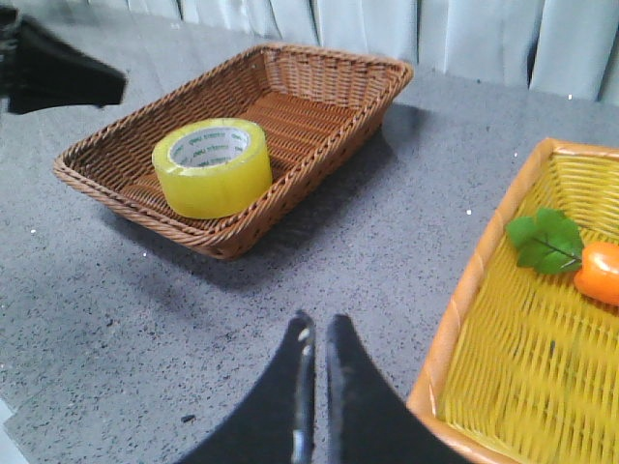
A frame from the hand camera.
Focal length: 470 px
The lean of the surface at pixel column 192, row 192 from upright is 7 deg.
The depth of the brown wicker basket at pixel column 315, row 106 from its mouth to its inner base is 56 mm.
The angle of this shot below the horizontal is 42 deg.
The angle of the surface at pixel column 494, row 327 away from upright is 31 deg.
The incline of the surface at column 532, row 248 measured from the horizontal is 72 deg.
